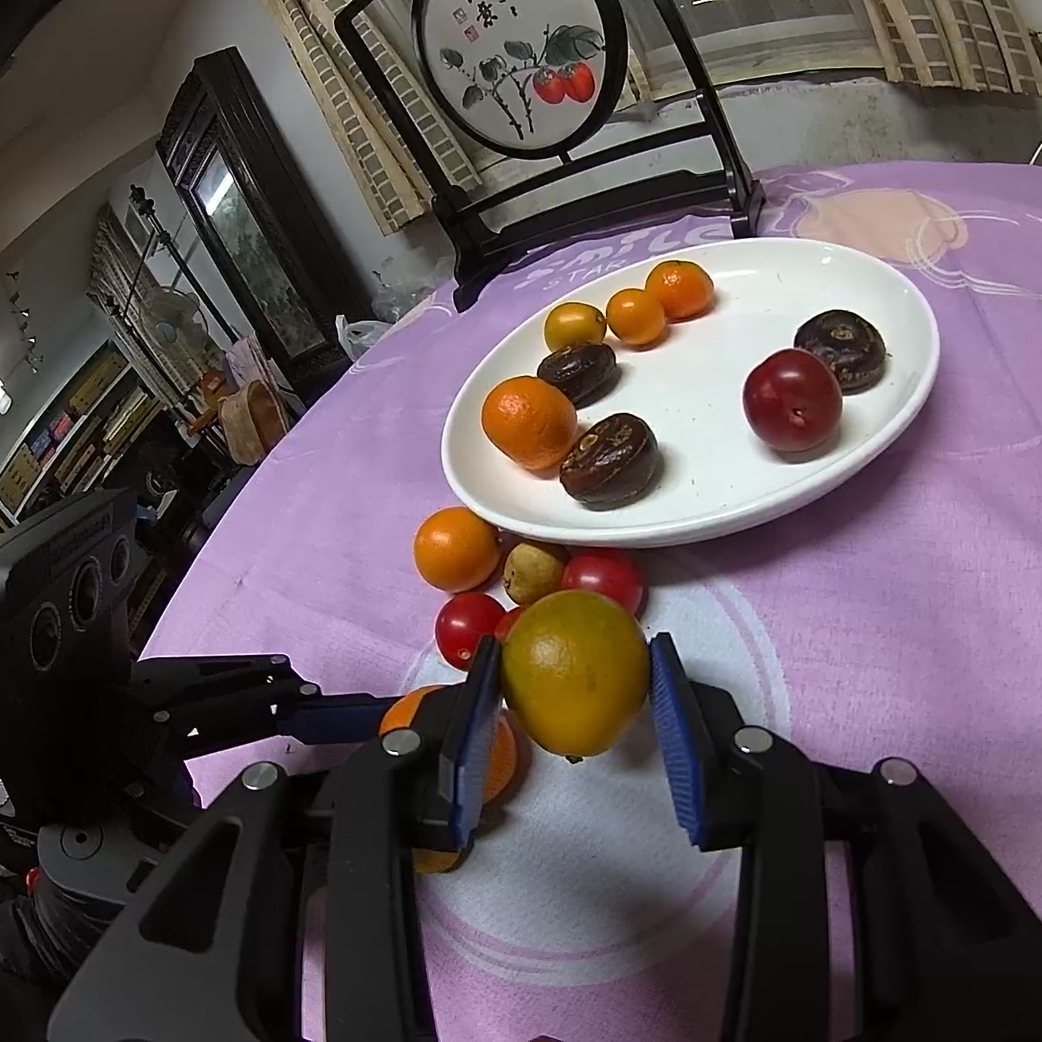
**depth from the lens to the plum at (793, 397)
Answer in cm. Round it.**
roughly 16 centimeters

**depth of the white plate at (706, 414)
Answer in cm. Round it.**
roughly 22 centimeters

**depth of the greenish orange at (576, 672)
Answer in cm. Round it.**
roughly 11 centimeters

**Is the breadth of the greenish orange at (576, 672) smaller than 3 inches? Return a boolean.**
true

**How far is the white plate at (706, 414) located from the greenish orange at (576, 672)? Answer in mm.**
roughly 154 millimeters

